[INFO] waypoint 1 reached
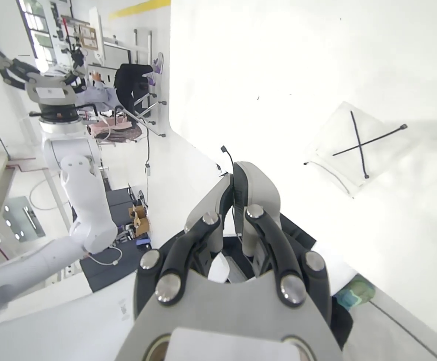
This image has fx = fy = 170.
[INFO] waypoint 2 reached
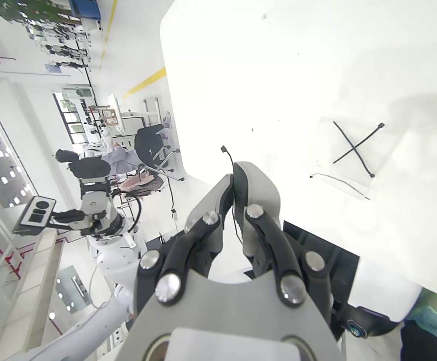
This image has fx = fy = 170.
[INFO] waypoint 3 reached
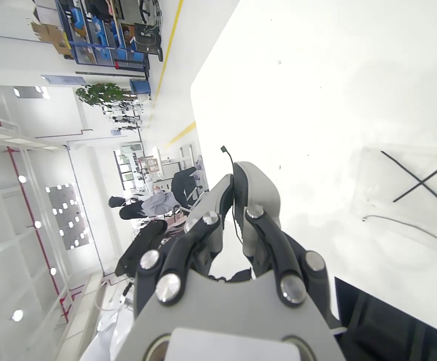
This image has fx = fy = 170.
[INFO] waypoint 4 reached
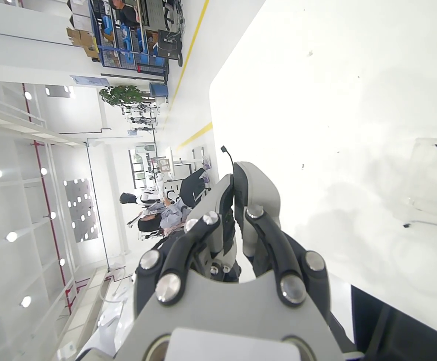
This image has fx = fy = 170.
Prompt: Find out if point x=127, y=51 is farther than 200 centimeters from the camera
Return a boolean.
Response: True

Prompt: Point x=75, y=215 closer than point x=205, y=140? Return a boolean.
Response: False

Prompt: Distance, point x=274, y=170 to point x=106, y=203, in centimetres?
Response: 714.2 centimeters

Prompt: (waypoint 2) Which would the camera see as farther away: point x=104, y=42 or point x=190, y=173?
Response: Point x=104, y=42

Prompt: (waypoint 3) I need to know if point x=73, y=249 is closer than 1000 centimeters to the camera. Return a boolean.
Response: True

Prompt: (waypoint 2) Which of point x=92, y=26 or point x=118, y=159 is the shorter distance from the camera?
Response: Point x=118, y=159

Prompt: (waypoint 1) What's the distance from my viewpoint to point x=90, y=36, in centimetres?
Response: 222.8 centimeters

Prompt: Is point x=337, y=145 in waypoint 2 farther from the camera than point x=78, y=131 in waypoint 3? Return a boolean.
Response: False

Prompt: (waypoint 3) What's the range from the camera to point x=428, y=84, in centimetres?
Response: 14.3 centimeters

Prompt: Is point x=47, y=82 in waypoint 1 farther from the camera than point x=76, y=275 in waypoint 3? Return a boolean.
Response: False

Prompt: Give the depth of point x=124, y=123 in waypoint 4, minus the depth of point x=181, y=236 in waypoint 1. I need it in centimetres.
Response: 596.2 centimeters

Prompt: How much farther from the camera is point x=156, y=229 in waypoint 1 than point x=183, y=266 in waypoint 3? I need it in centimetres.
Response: 403.6 centimeters

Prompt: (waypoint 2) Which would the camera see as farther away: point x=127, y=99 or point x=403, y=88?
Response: Point x=127, y=99

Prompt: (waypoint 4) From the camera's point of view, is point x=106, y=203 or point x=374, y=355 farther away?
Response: Point x=106, y=203

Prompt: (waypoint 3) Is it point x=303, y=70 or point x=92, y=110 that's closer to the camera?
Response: Point x=303, y=70

